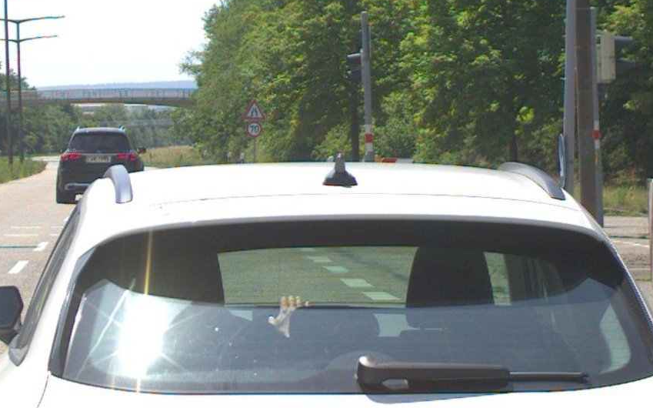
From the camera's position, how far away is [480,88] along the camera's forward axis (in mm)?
65291

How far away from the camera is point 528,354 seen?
16.8 ft

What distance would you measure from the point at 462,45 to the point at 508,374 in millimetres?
59689

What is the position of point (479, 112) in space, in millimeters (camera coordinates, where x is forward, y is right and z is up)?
(65138, 3756, 2238)

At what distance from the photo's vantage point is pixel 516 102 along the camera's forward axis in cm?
6786

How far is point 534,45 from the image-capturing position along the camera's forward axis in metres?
64.6

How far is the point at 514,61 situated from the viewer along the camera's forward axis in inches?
2506

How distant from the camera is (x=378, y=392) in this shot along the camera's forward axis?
4829 mm

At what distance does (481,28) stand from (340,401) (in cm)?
6036

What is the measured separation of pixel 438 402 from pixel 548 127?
59510mm

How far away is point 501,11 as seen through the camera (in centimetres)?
6676

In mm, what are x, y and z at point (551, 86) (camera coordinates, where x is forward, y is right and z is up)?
(64282, 5454, 2837)

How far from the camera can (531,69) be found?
63799 millimetres

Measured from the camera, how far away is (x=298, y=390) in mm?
4825

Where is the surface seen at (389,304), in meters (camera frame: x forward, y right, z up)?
(5.12, 0.12, -0.19)
